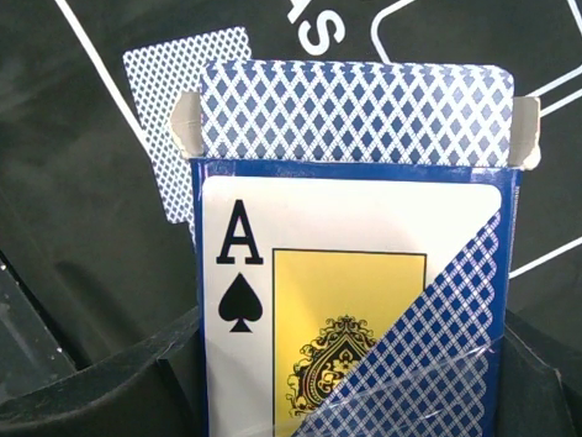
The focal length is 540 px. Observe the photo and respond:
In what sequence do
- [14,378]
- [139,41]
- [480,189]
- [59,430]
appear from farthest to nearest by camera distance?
[14,378] → [139,41] → [480,189] → [59,430]

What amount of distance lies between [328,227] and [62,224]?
0.748 ft

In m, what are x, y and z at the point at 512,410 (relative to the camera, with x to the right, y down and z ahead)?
(0.046, 0.040, 0.105)

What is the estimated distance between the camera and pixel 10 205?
299 mm

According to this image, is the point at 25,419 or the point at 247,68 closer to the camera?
the point at 25,419

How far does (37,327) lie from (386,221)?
0.27 m

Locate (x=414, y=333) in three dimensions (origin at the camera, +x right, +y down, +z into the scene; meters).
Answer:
(0.026, 0.024, 0.107)

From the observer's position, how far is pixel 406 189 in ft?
0.34

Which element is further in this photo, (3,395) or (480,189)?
(3,395)

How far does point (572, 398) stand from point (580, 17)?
0.757 feet

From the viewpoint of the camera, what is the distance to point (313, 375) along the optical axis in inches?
4.41

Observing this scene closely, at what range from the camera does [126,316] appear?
301mm

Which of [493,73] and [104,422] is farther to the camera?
[493,73]

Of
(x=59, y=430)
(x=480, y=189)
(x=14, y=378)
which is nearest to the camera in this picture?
(x=59, y=430)

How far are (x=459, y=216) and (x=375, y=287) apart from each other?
0.02 metres

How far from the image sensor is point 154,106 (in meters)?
0.28

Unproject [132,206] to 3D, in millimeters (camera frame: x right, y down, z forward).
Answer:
(-81, -6, 290)

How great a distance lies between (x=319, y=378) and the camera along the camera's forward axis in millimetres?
112

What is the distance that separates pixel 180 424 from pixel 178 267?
0.18 metres

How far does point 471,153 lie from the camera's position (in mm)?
103

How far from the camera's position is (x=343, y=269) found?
0.11 meters

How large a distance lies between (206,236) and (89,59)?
8.08 inches

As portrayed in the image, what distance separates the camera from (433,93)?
0.10m
